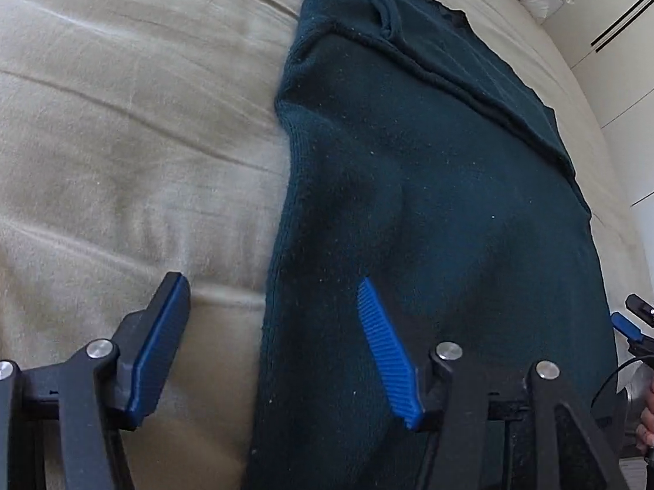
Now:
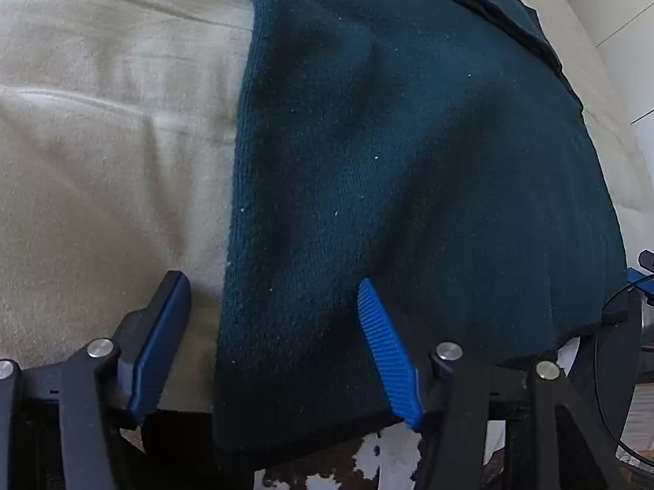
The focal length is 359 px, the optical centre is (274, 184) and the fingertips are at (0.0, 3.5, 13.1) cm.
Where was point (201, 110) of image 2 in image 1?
[224, 278]
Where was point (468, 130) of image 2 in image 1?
[485, 281]
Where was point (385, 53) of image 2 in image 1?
[413, 196]
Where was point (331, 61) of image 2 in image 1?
[362, 220]
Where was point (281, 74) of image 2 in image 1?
[313, 241]
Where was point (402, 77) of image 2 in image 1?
[429, 226]
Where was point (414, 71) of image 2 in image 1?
[441, 219]
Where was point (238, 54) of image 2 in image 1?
[268, 209]
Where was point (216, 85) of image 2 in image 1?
[242, 249]
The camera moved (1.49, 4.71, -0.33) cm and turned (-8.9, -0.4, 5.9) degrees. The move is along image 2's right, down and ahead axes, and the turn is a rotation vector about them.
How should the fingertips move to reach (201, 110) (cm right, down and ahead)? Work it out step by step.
Match in image 1: (224, 278)
Lens distortion: small
Without the rotation = (224, 278) rotated by (8.9, 0.4, -5.9) degrees = (235, 225)
Disparity in y = 225 - 110 = 115 px
Pixels from centre = 225 - 184 = 41 px
Depth = (focal length * move down - pixels from centre * move ahead) / disparity = (359 * 4.71 - 41 * (-0.33)) / 115 = (1690.89 - (-13.53)) / 115 = 1704.42 / 115 = 14.8 cm
Right of the camera = (x - centre x) * depth / focal length = (201 - 274) * 14.8 / 359 = -3.0 cm
Down from the camera = (y - centre y) * depth / focal length = (110 - 184) * 14.8 / 359 = -3.1 cm
Offset = (right, down, depth) - fingertips = (-3.0, -3.1, 14.8) - (0.0, 3.5, 13.1) = (-3.0, -6.6, 1.7) cm
Would the fingertips close on that exact spot? no
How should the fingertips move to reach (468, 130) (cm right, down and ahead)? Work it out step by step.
Match in image 1: (485, 281)
Lens distortion: too large to triangulate
Depth by eye: about 19.4 cm
Right of the camera: about 11.9 cm
Down from the camera: about -3.3 cm
Offset = (right, down, depth) - fingertips = (11.9, -3.3, 19.4) - (0.0, 3.5, 13.1) = (11.9, -6.8, 6.3) cm
Would the fingertips close on that exact spot? no
